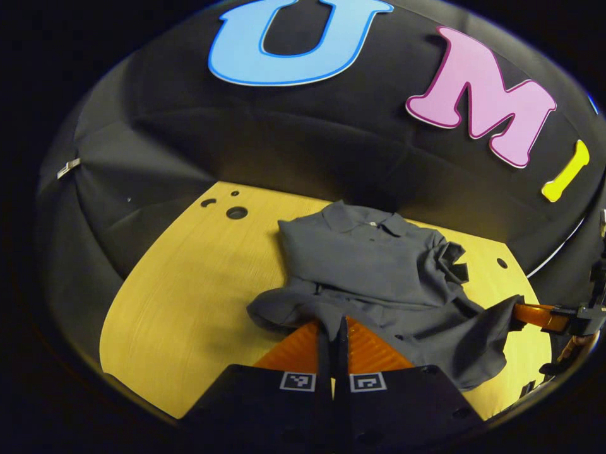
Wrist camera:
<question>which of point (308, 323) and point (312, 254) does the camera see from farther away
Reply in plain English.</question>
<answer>Ranking point (308, 323) and point (312, 254) by depth, the farther comes out as point (312, 254).</answer>
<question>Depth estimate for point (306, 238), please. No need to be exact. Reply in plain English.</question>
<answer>By my estimate, point (306, 238) is 35 centimetres from the camera.</answer>
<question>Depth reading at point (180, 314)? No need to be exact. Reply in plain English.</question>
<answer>Point (180, 314) appears at a camera distance of 26 centimetres.</answer>
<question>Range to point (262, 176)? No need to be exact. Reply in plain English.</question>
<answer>In this image, the depth of point (262, 176) is roughly 51 centimetres.</answer>
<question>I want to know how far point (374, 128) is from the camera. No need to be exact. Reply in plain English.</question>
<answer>Point (374, 128) sits 32 centimetres from the camera.</answer>
